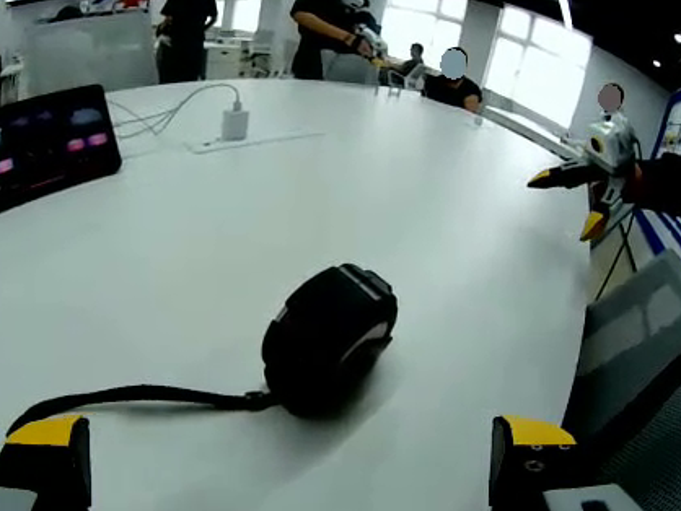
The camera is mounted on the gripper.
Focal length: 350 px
Operator: Who's closer to the camera, point (367, 275) or point (494, 101)?
Robot: point (367, 275)
Operator: Distance of point (134, 96) from the lens? Roughly is fine.
Robot: about 75 cm
Operator: Give me the depth of point (272, 4). Roughly is fine.
Robot: about 488 cm
Operator: Between point (510, 440) and point (248, 415), which is further from where the shot was taken?
Robot: point (248, 415)
Operator: What's the camera depth reading for point (10, 350)? Roughly is fine.
Robot: about 16 cm
Operator: Any idea how far point (494, 101) is from point (272, 4)? Roughly is fine.
Robot: about 414 cm
